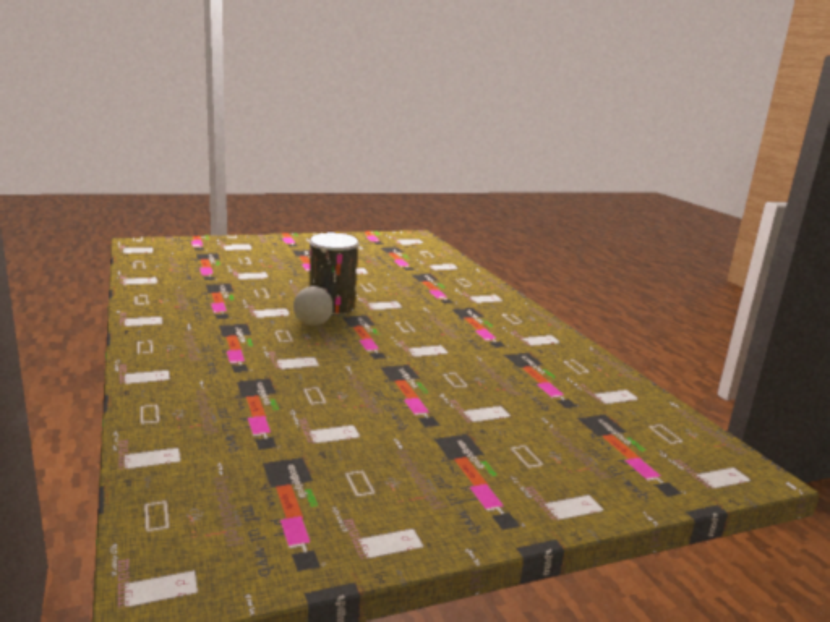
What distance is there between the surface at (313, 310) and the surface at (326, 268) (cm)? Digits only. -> 7.8
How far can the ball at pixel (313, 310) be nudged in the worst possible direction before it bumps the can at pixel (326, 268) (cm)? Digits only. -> 1.1
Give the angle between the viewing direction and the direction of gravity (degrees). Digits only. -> 69
